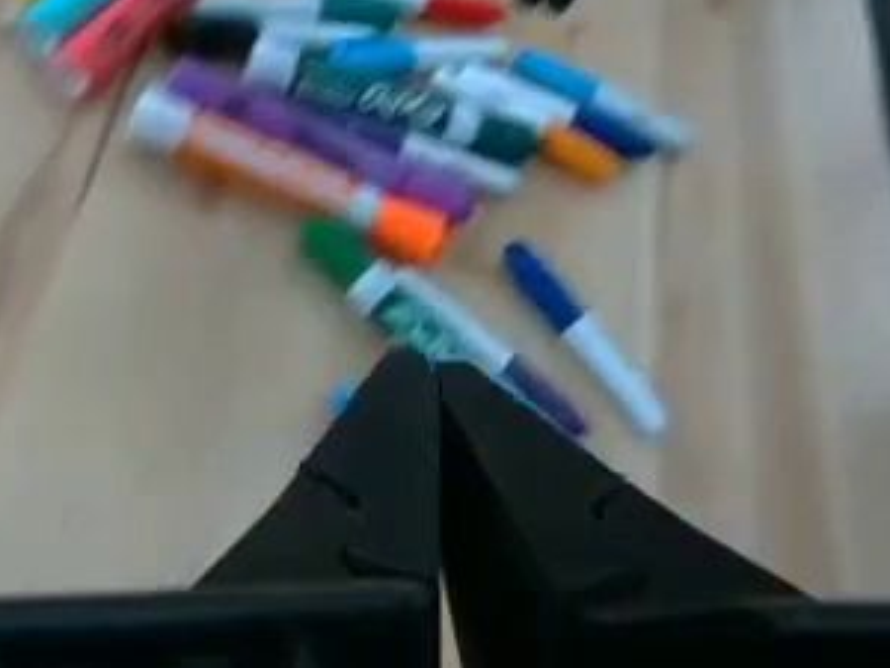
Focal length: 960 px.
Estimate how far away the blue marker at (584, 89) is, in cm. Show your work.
True size: about 8.5 cm
Edges: (521, 57), (688, 142)
Apparent size = sqrt((688 - 521)^2 + (142 - 57)^2) = 187 px
Distance = focal length * true size / apparent size = 960 * 8.5 / 187 = 43.6 cm
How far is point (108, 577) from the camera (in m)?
0.269
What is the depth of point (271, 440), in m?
0.304
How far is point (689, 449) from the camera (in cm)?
35.6
